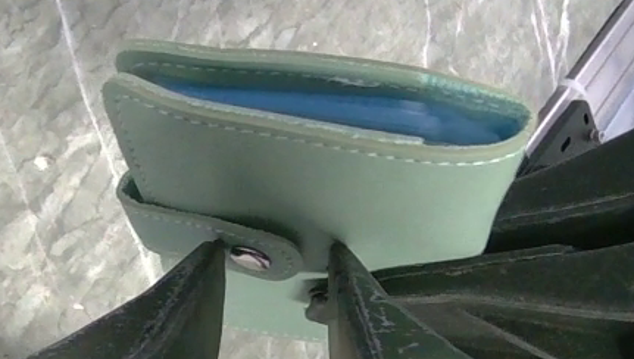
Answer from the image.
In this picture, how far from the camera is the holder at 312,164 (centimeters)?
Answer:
About 11.6 centimeters.
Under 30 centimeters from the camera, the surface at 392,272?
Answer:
Yes
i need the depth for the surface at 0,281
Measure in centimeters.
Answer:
About 26.8 centimeters from the camera.
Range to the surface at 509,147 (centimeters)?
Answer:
The surface at 509,147 sits about 10.7 centimeters away.
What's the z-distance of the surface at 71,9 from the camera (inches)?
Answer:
Somewhere near 10.8 inches.
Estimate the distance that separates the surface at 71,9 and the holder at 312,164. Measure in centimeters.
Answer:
The distance is about 20.3 centimeters.
